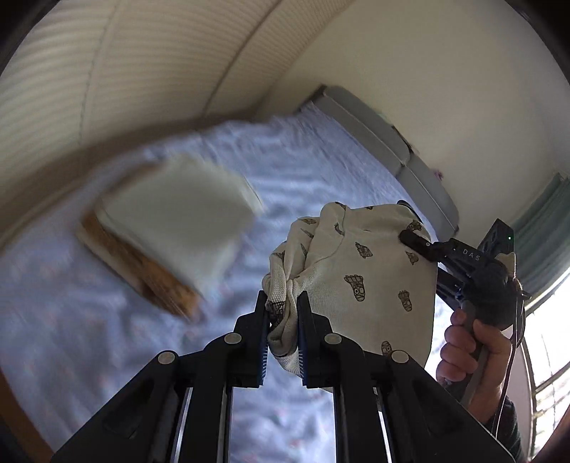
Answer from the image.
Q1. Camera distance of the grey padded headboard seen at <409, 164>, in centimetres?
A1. Estimated at 161 centimetres.

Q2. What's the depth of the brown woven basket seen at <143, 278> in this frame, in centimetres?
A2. It's 22 centimetres away.

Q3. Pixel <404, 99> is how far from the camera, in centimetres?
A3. Its depth is about 148 centimetres.

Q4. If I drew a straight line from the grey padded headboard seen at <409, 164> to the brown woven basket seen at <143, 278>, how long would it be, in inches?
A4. About 80 inches, straight-line.

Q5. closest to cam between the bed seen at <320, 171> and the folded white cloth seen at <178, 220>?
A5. I'd say the folded white cloth.

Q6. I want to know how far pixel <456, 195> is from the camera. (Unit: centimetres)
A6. Pixel <456, 195> sits about 175 centimetres away.

